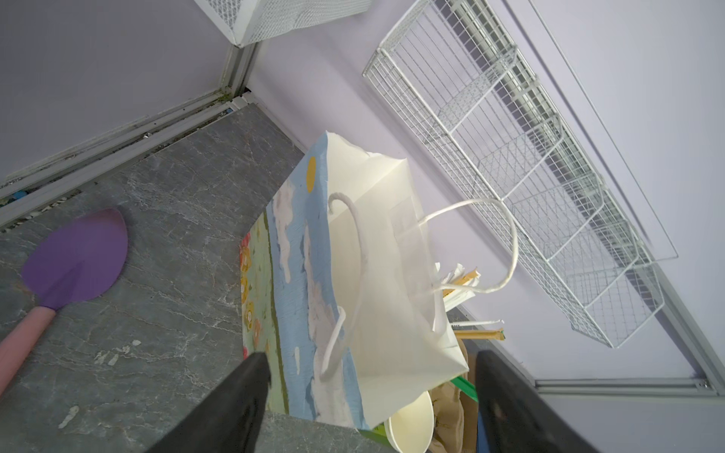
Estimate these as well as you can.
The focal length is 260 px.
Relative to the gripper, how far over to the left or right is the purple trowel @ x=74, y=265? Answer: Left: 318 mm
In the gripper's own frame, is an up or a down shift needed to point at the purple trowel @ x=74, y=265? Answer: Down
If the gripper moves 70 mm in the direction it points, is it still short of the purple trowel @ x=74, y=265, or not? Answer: Yes
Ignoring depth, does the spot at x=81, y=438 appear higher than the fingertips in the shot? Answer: No
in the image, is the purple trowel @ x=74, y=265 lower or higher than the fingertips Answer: Higher
